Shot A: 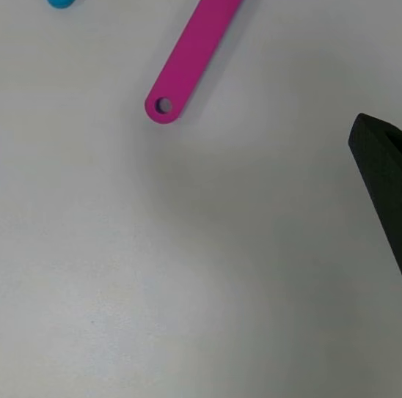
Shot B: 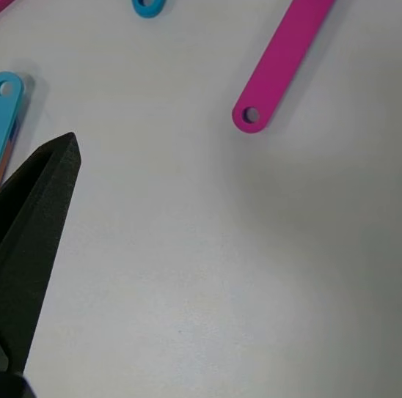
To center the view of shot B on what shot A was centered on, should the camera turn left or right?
right
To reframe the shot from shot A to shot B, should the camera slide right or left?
left
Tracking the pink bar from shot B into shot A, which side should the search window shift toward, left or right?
left
